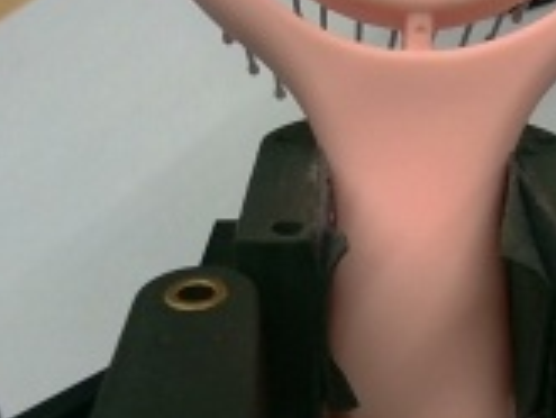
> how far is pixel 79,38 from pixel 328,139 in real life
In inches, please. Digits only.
10.8
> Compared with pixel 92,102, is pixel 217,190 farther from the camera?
No.
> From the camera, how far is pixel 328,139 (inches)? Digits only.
3.9
